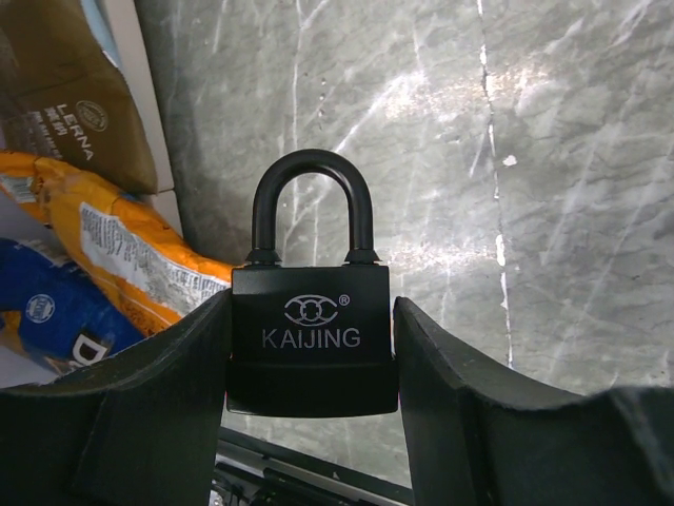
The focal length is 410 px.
larger camera distance the point at x=432, y=394 or the point at x=432, y=42 = The point at x=432, y=42
larger camera distance the point at x=437, y=448 or the point at x=56, y=164 = The point at x=56, y=164
larger camera distance the point at x=467, y=465 or the point at x=103, y=318 = The point at x=103, y=318
the point at x=104, y=421 distance from lens = 2.3 inches
d(the point at x=467, y=465, the point at x=432, y=394) = 0.9 inches
the point at x=432, y=42 distance from the point at x=437, y=448 = 8.4 inches
